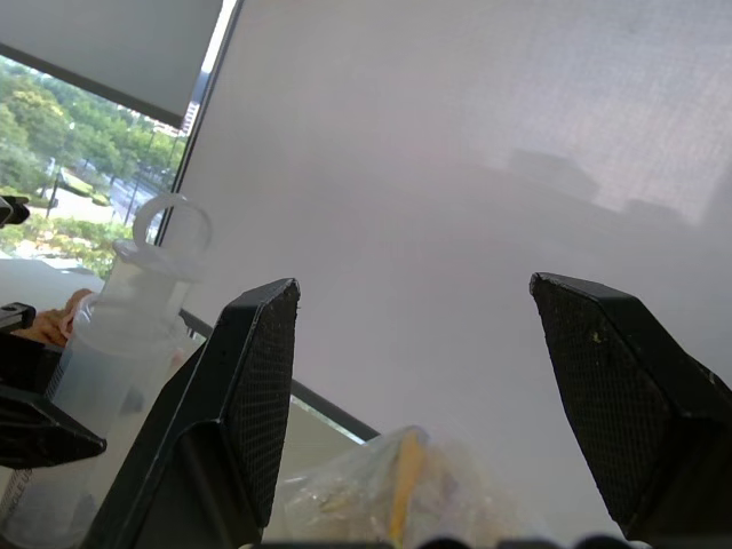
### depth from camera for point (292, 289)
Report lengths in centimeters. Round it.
10

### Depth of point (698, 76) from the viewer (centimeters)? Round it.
53

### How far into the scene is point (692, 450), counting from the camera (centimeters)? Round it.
6

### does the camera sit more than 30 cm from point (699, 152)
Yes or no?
Yes

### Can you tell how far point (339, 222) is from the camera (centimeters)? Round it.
75

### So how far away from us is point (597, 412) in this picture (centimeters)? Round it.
8

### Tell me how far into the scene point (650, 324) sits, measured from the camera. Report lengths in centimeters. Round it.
7

